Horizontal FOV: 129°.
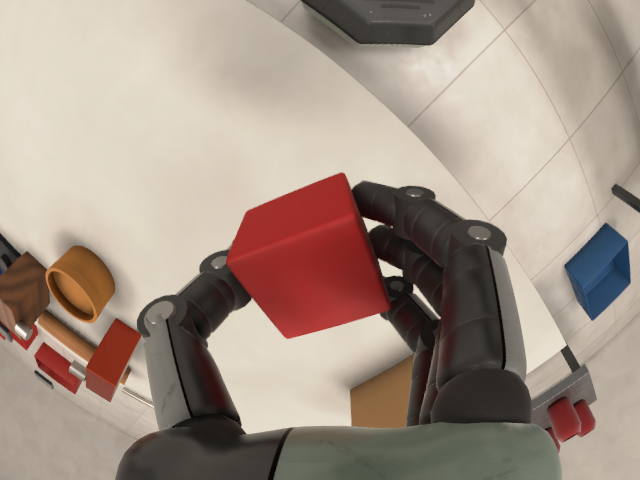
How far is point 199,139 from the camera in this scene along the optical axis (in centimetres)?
25.9

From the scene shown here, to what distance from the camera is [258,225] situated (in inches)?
4.34

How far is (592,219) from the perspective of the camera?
3.678ft

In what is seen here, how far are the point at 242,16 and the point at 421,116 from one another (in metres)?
0.908

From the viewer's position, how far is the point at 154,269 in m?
0.351

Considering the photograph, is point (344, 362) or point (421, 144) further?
point (344, 362)

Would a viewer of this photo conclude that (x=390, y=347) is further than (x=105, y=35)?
Yes

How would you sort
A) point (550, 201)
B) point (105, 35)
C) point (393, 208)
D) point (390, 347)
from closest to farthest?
point (393, 208) → point (105, 35) → point (390, 347) → point (550, 201)

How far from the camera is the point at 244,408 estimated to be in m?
0.572

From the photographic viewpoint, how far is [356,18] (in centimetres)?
59.0

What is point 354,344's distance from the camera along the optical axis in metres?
0.419

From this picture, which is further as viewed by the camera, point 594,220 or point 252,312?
point 594,220

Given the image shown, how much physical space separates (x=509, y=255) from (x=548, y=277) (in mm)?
1552

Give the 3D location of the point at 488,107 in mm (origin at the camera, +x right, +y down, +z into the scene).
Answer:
(661, -520, 896)

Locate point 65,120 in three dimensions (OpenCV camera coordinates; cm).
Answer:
(-32.1, -15.1, 23.4)

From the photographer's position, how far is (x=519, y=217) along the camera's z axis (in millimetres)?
1145

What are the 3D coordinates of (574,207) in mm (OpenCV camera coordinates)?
(1371, -175, 1093)

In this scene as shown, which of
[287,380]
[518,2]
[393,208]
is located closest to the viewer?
[393,208]

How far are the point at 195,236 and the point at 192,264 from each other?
4.6 cm

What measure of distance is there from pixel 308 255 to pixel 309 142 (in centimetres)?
19.2

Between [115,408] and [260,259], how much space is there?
15.366ft

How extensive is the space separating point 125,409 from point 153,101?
432.3cm

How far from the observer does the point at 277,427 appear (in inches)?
24.85
